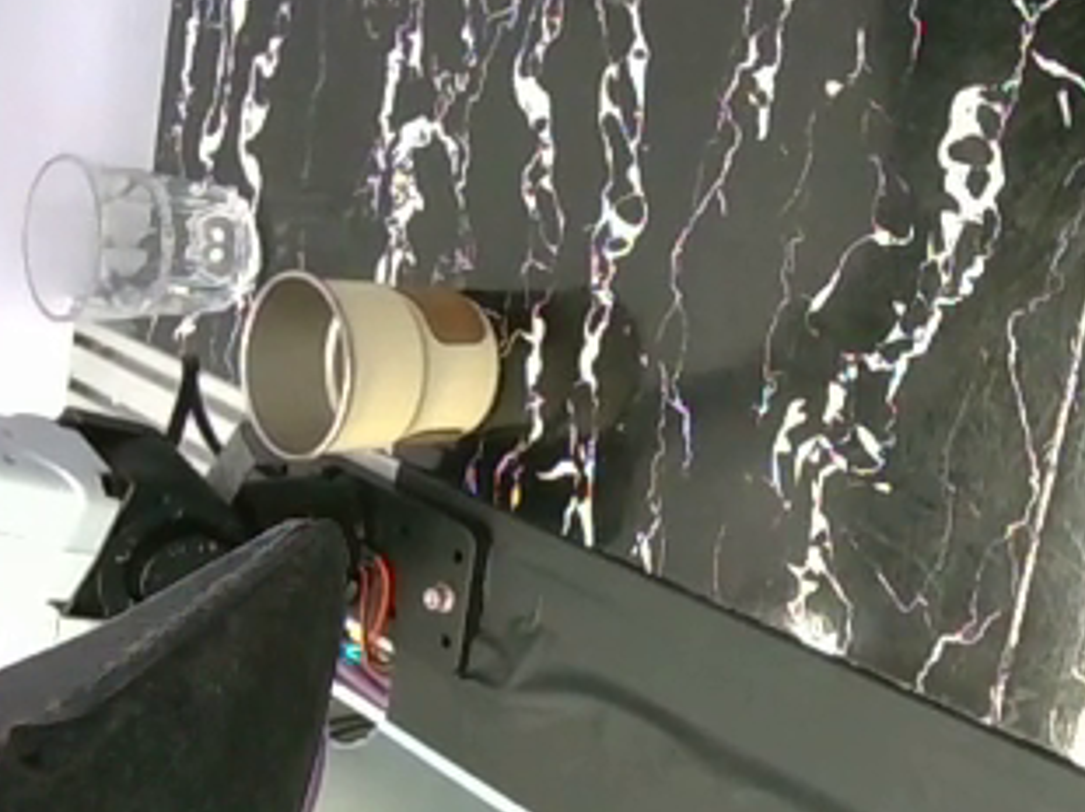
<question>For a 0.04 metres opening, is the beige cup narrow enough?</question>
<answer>no</answer>
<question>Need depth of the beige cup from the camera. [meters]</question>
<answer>0.538 metres</answer>
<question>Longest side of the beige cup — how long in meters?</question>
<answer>0.107 metres</answer>
